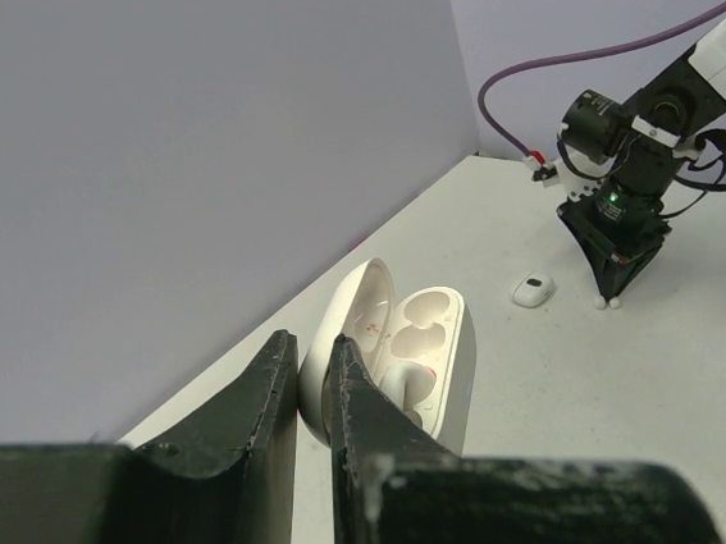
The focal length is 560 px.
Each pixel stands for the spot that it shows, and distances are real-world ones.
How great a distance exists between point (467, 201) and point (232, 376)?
1.587 ft

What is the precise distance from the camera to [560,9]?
0.842 metres

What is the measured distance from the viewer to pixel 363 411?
0.091 meters

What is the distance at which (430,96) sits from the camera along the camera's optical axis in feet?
3.257

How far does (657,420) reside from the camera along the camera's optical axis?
536 millimetres

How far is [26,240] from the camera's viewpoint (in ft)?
2.038

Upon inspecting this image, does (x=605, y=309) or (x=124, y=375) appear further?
(x=124, y=375)

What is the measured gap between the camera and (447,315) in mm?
163

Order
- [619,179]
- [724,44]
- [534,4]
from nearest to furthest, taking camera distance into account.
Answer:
[724,44], [619,179], [534,4]

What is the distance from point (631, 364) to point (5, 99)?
72.4 cm

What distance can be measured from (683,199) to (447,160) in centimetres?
41.6

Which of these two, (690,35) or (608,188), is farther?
(690,35)

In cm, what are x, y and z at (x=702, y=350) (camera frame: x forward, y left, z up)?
(58.2, -34.9, -8.1)

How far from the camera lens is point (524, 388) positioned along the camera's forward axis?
2.004ft

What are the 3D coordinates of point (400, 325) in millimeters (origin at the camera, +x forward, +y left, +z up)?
(164, -11, -16)

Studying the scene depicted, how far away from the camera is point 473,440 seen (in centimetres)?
57.9

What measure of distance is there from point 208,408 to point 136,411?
76.0 centimetres

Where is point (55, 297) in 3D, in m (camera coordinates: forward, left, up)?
(0.658, 0.378, -0.031)

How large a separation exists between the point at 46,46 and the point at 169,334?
390 millimetres

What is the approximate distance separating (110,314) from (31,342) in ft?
0.323

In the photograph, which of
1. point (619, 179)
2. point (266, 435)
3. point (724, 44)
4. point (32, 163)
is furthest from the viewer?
point (32, 163)

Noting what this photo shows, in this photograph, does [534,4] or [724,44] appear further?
[534,4]

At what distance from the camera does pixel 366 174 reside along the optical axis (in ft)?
3.094
